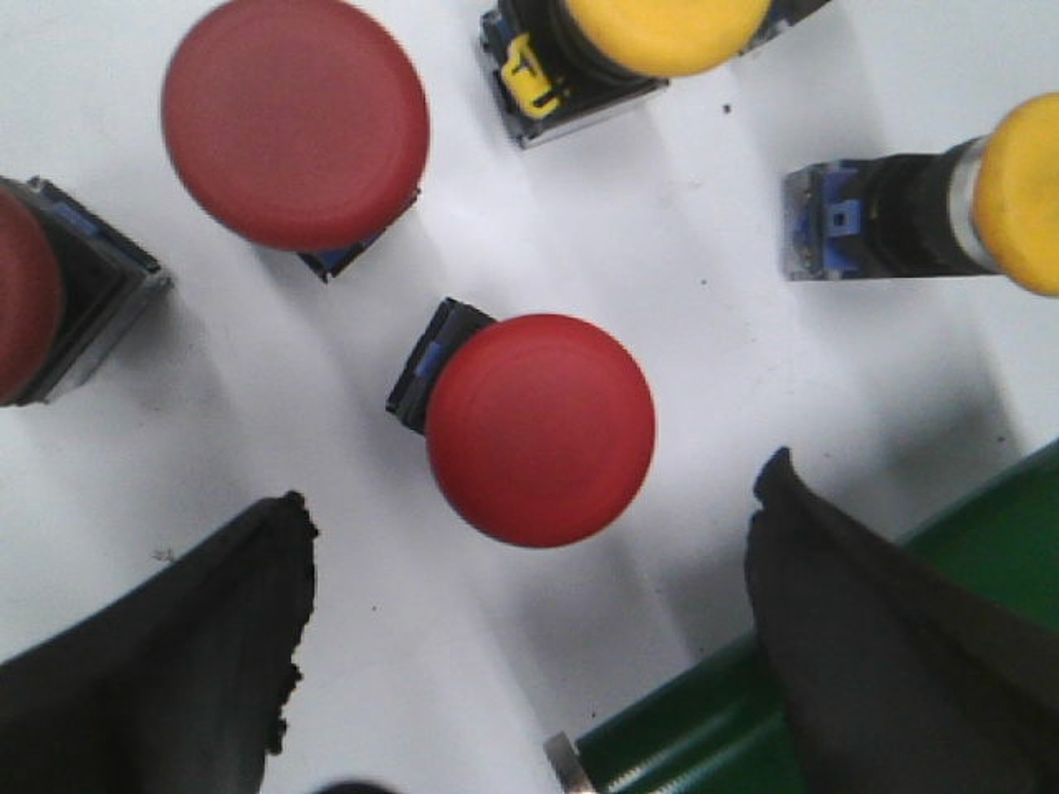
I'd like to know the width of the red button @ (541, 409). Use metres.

0.038 metres

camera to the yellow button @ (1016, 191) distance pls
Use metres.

0.149 metres

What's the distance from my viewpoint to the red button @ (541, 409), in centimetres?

12.9 centimetres

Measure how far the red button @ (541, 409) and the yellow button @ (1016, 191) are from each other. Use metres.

0.097 metres

